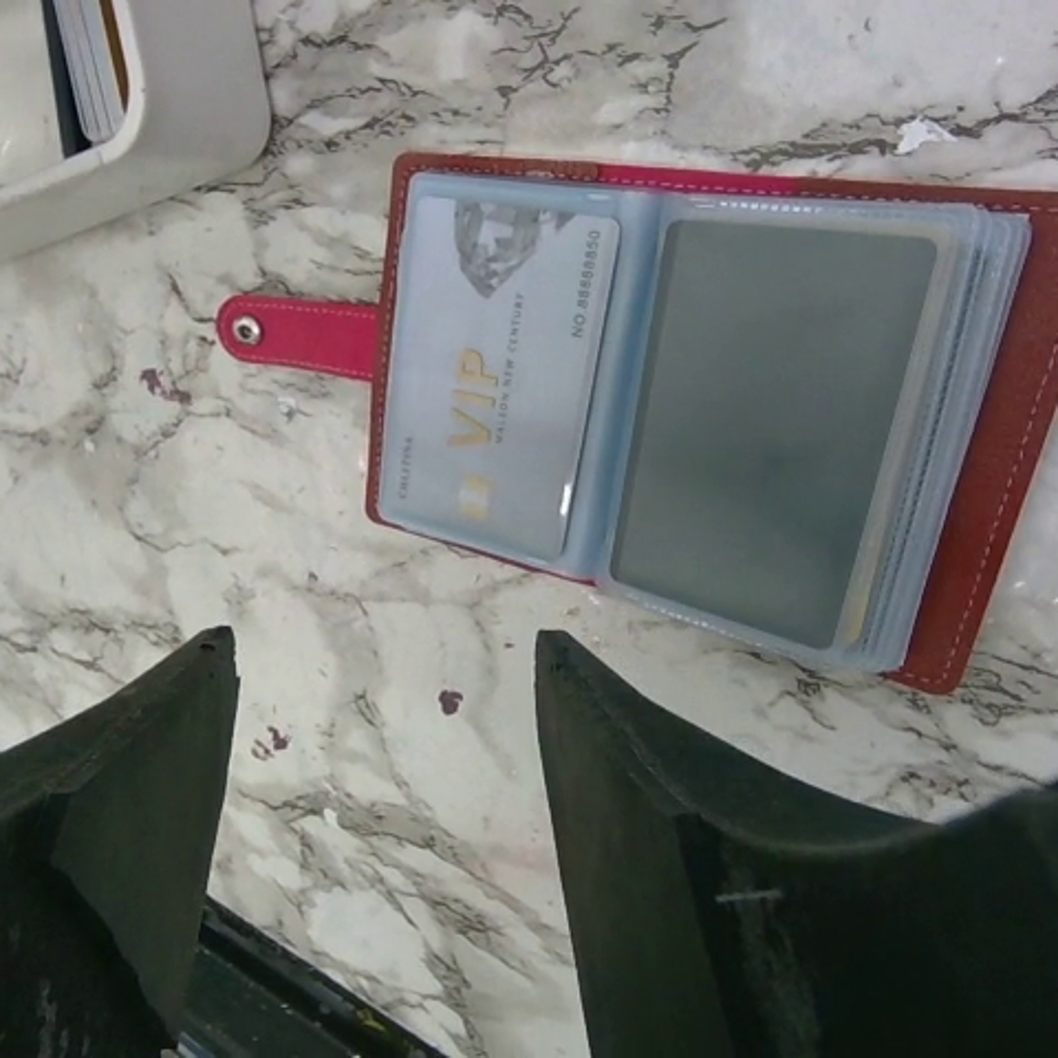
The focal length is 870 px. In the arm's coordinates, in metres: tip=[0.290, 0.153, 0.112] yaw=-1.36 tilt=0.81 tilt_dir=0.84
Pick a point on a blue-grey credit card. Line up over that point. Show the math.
Blue-grey credit card: at (505, 285)
Spot straight below the gripper: (570, 543)
Error right in the picture ≈ -0.019 m
Error up in the picture ≈ 0.063 m
Picture right, in the arm's axes = (cos(yaw), sin(yaw)) = (cos(-1.36), sin(-1.36)) = (0.209, -0.978)
Picture up, in the arm's axes = (-sin(yaw), cos(yaw)) = (0.978, 0.209)
Move = error right × picture right + error up × picture up = -0.019 × (0.209, -0.978) + 0.063 × (0.978, 0.209) = (0.058, 0.032) m
New position = tip + move = (0.290, 0.153) + (0.058, 0.032) = (0.348, 0.185) m
Length of the move = √(0.058² + 0.032²) = 0.066 m
Lined up to begin with (within 0.02 m)? 0.066 ≥ 0.02, so no
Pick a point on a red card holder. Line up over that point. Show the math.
Red card holder: at (314, 336)
Spot straight below the gripper: (570, 543)
Error right in the picture ≈ -0.086 m
Error up in the picture ≈ 0.051 m
Picture right, in the arm's axes = (cos(yaw), sin(yaw)) = (cos(-1.36), sin(-1.36)) = (0.209, -0.978)
Picture up, in the arm's axes = (-sin(yaw), cos(yaw)) = (0.978, 0.209)
Move = error right × picture right + error up × picture up = -0.086 × (0.209, -0.978) + 0.051 × (0.978, 0.209) = (0.032, 0.095) m
New position = tip + move = (0.290, 0.153) + (0.032, 0.095) = (0.322, 0.248) m
Length of the move = √(0.032² + 0.095²) = 0.100 m
Lined up to begin with (within 0.02 m)? 0.100 ≥ 0.02, so no
